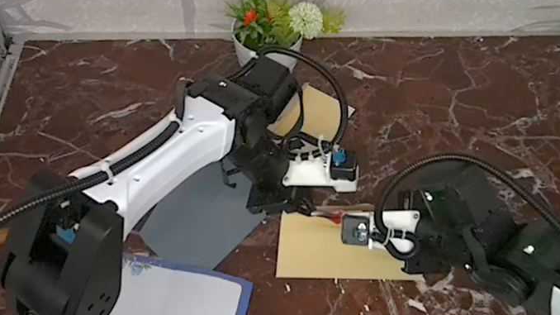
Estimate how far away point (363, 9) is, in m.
1.228
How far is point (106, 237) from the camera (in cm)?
48.0
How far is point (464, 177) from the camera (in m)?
0.604
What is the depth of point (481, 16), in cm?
125.0
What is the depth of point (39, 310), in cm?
50.9
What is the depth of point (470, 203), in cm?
59.6
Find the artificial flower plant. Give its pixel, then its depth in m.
(258, 14), 1.044 m
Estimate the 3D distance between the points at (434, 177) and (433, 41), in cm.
64.0
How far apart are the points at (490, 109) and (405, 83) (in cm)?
15.9
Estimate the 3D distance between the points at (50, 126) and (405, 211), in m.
0.672
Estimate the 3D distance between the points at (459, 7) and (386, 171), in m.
0.406
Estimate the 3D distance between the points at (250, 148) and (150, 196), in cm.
16.2
